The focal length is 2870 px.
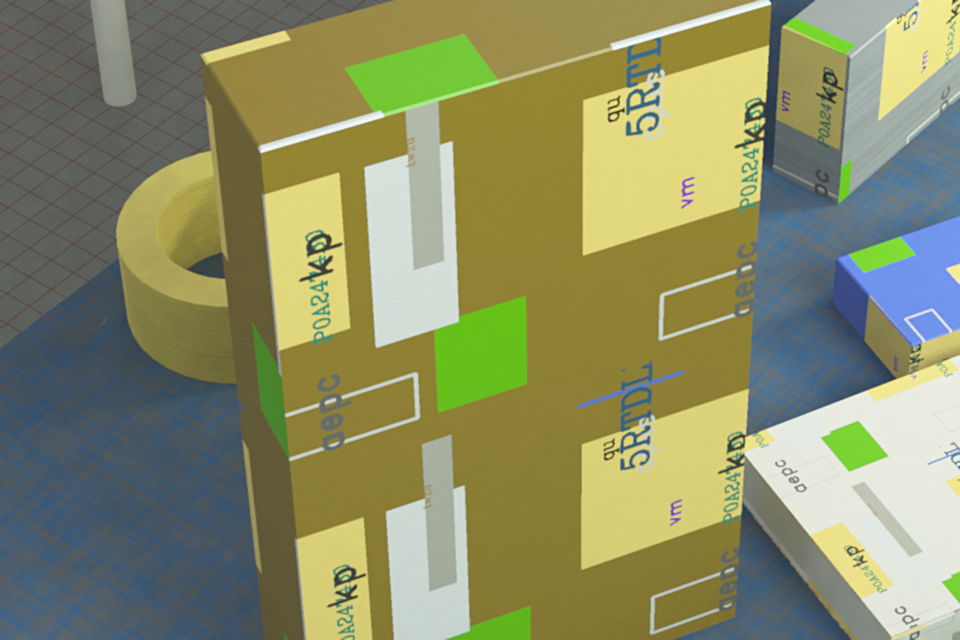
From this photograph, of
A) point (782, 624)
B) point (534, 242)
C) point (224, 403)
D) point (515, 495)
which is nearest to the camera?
point (534, 242)

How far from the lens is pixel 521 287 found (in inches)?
40.44

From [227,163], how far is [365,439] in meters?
0.12

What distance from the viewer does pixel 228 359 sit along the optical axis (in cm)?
130.7

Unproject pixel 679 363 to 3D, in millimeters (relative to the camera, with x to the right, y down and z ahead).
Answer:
(76, 16, 1089)

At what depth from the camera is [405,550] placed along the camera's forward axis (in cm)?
109.2

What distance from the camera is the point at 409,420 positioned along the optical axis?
3.435 feet

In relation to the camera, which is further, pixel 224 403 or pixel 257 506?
pixel 224 403

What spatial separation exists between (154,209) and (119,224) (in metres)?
0.02

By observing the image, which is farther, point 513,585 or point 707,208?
point 513,585

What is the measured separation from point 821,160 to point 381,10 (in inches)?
17.66

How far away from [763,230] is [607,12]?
0.42 m

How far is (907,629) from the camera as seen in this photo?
3.811ft

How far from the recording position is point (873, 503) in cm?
121.3

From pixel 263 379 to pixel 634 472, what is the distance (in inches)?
6.54

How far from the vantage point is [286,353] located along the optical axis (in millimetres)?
999

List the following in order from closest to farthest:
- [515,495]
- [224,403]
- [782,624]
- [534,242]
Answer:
[534,242]
[515,495]
[782,624]
[224,403]

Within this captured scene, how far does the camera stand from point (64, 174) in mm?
2374

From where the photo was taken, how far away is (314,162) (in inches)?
37.36

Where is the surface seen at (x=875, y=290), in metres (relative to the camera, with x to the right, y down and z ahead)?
(0.181, -0.013, 1.312)

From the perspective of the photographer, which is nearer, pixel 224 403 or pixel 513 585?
pixel 513 585

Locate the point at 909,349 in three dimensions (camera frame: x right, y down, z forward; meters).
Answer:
(0.193, 0.013, 1.288)

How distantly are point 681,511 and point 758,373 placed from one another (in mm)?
183
